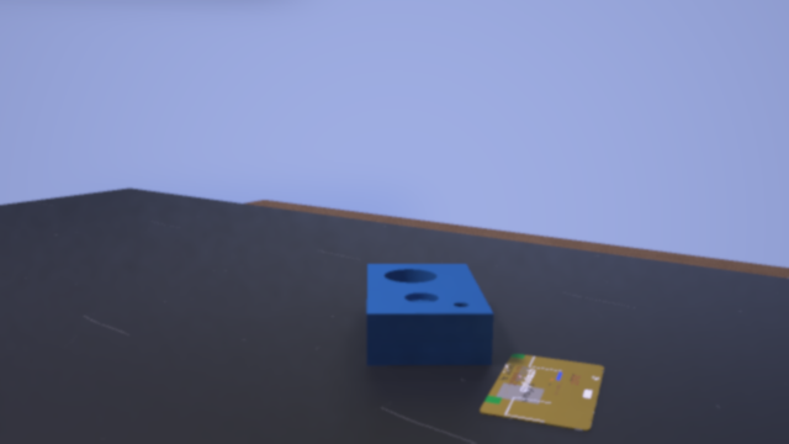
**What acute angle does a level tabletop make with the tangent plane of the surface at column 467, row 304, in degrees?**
roughly 4 degrees

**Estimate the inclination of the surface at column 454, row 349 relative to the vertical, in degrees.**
roughly 0 degrees

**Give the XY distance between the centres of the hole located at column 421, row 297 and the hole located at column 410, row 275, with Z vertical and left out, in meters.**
roughly 0.052 m

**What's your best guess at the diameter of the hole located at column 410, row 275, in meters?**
roughly 0.037 m

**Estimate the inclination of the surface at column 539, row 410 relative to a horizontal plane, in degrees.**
roughly 0 degrees

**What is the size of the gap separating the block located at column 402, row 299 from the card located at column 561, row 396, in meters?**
roughly 0.008 m

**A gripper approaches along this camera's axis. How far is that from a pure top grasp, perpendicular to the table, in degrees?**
roughly 79 degrees

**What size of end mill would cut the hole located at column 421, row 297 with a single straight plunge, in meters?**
roughly 0.022 m

